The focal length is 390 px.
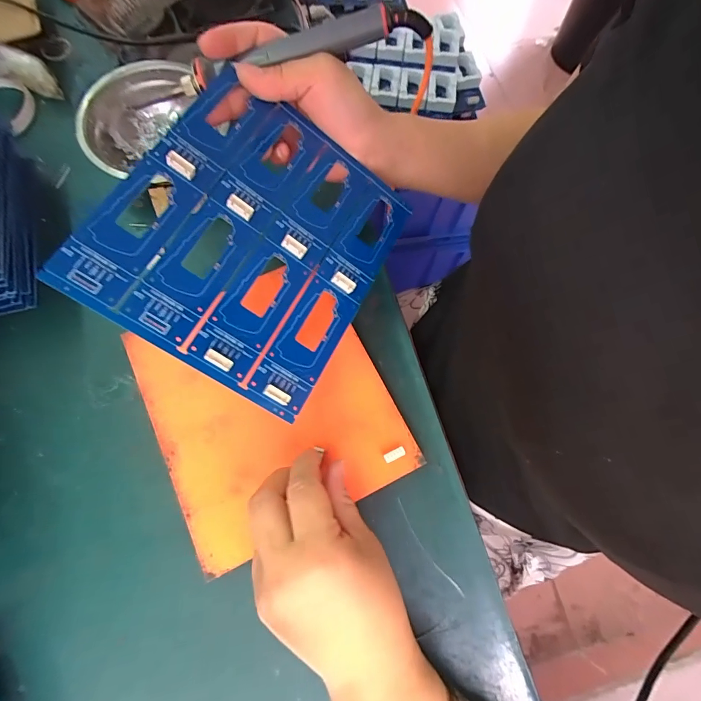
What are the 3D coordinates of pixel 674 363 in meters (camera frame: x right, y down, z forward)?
(0.113, 0.005, 0.135)

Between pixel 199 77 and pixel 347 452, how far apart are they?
0.278 m

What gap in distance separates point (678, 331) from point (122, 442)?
0.343 metres

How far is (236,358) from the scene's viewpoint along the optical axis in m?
0.235

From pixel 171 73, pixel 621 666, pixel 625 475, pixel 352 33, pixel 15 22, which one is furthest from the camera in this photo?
pixel 621 666

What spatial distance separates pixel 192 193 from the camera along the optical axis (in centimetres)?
23.7

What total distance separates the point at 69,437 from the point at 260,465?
15.3 cm

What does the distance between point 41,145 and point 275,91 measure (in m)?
0.275

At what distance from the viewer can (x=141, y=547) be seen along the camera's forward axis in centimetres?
27.6

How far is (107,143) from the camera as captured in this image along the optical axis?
0.359 m

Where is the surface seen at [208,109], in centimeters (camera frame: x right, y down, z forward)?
(-9.1, -15.5, 24.8)

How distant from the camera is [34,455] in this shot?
0.287 metres

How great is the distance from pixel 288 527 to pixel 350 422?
0.308ft

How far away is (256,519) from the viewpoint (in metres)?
0.210

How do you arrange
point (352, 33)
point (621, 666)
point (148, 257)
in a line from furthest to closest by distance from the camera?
point (621, 666) > point (352, 33) > point (148, 257)

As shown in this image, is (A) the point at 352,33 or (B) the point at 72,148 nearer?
(A) the point at 352,33

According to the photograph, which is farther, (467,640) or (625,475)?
(467,640)

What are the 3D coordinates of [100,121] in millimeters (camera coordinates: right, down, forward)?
(-227, -208, 351)

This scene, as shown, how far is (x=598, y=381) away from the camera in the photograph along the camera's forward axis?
0.503 feet

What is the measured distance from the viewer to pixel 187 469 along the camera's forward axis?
0.271 meters

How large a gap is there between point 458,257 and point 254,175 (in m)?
0.794

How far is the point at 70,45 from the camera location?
412mm
